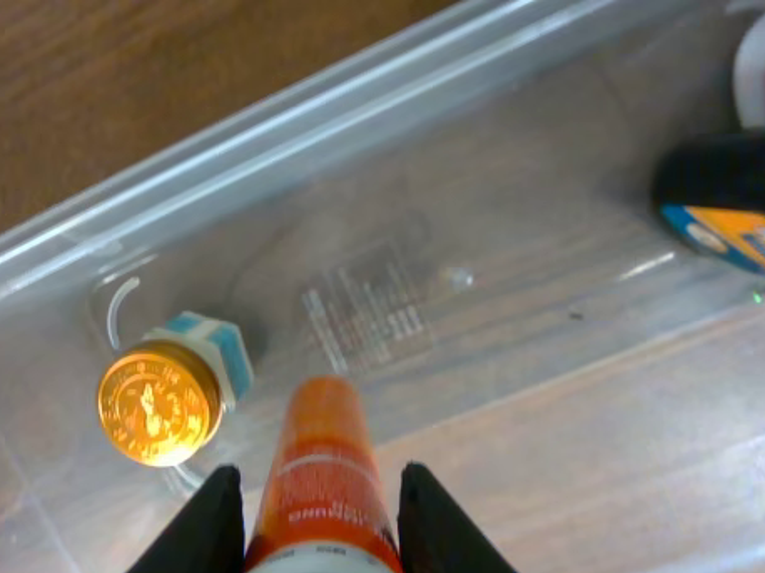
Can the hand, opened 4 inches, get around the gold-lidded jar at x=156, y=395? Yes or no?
Yes.
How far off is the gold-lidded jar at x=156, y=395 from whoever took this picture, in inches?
It's about 6.7 inches away.
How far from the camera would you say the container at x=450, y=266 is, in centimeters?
I'd estimate 21.1 centimeters.
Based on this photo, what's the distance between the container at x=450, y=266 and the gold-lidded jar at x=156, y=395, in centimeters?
approx 11.8 centimeters
